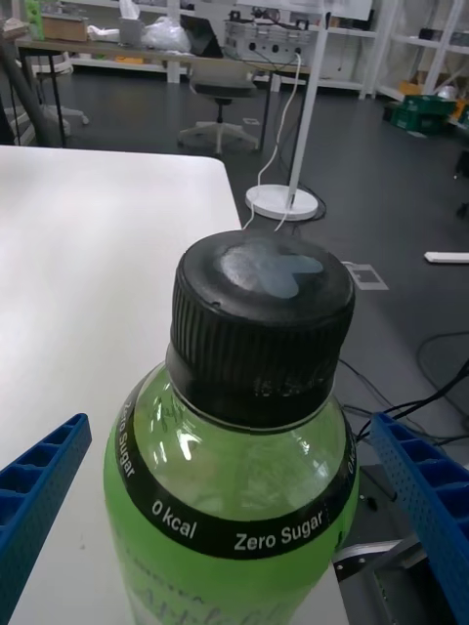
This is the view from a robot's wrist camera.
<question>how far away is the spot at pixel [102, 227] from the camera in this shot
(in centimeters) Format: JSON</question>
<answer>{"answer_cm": 50}</answer>
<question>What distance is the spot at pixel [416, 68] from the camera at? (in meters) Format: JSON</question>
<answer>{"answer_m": 4.84}</answer>
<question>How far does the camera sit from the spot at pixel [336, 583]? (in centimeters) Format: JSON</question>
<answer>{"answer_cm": 21}</answer>
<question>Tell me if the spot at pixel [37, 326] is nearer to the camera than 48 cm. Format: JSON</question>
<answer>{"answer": true}</answer>
